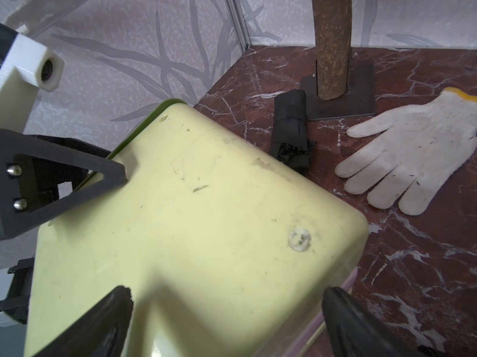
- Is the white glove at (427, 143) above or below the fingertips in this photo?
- above
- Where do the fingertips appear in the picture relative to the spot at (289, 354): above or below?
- above
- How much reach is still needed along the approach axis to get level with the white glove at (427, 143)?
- about 23 centimetres
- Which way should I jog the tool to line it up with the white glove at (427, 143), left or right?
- right
